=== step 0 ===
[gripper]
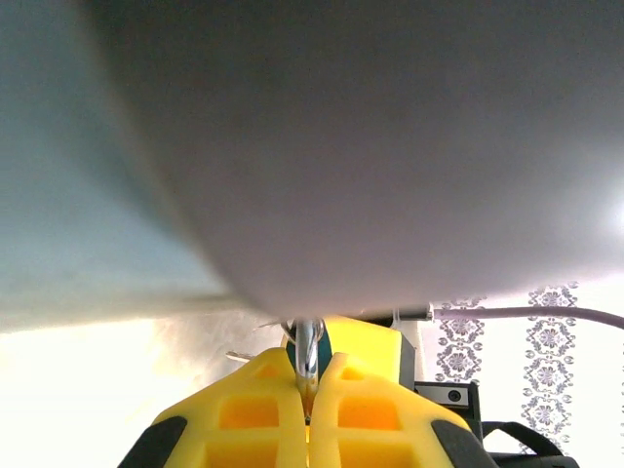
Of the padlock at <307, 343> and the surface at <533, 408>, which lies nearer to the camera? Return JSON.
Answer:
{"estimate": "padlock at <307, 343>"}
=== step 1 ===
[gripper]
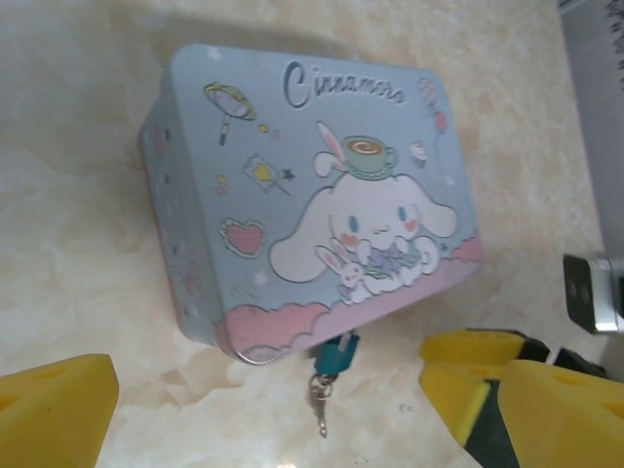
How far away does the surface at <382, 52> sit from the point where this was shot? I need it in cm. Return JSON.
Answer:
{"estimate_cm": 32.9}
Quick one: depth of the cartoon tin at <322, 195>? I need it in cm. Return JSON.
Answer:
{"estimate_cm": 17.4}
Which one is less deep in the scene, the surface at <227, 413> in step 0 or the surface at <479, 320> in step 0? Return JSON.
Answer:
{"estimate": "surface at <227, 413> in step 0"}
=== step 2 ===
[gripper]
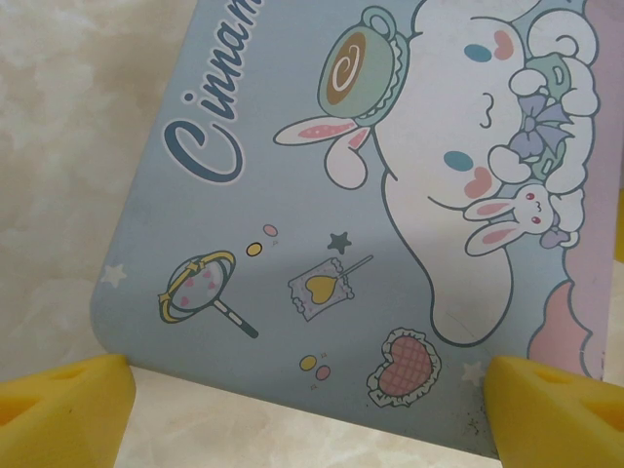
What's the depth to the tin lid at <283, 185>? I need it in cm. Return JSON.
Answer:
{"estimate_cm": 9.8}
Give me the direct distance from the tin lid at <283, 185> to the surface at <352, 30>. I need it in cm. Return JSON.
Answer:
{"estimate_cm": 4.9}
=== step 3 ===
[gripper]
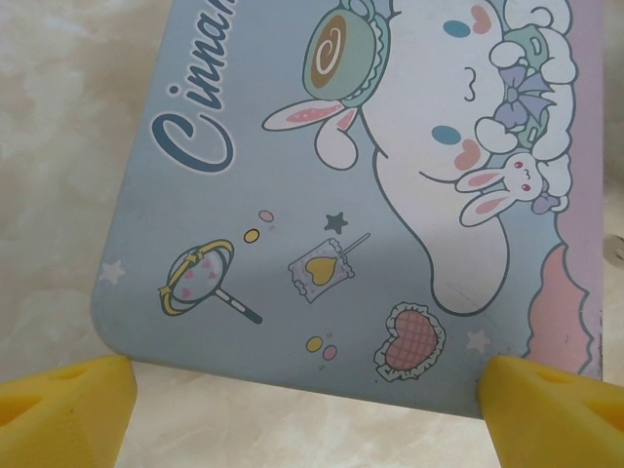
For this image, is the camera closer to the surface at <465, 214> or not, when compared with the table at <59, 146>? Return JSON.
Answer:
{"estimate": true}
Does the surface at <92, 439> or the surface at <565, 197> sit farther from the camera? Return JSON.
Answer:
{"estimate": "surface at <565, 197>"}
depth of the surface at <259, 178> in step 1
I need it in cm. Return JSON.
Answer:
{"estimate_cm": 15.7}
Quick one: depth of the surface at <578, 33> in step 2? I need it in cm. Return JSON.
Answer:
{"estimate_cm": 10.9}
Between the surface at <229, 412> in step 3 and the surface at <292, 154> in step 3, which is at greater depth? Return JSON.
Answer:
{"estimate": "surface at <229, 412> in step 3"}
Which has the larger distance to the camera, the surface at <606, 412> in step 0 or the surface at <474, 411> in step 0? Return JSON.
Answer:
{"estimate": "surface at <606, 412> in step 0"}
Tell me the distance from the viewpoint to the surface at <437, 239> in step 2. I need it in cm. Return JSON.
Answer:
{"estimate_cm": 9.6}
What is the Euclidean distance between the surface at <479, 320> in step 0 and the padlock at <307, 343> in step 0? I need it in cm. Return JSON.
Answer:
{"estimate_cm": 63.9}
